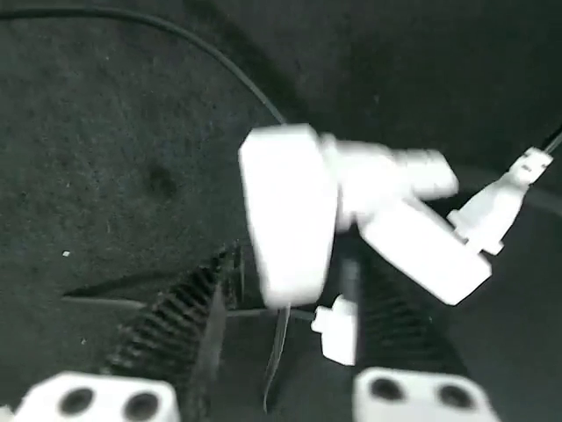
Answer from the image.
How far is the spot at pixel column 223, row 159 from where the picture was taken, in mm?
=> 160
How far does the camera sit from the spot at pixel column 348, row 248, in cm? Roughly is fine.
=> 18
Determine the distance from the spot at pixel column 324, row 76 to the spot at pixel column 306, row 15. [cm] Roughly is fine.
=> 2
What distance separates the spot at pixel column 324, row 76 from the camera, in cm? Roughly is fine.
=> 14
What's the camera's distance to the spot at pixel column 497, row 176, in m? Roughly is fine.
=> 0.16
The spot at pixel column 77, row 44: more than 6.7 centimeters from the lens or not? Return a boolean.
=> true
